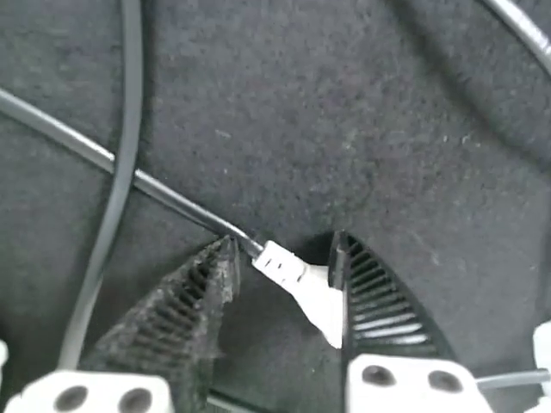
In the real scene, pixel (x=63, y=229) and the white plug at (x=306, y=288) are separated by 69 mm, point to point.
The white plug at (x=306, y=288) has a depth from the camera of 118 mm.
The estimated depth of pixel (x=300, y=131) from the camera is 106 mm.
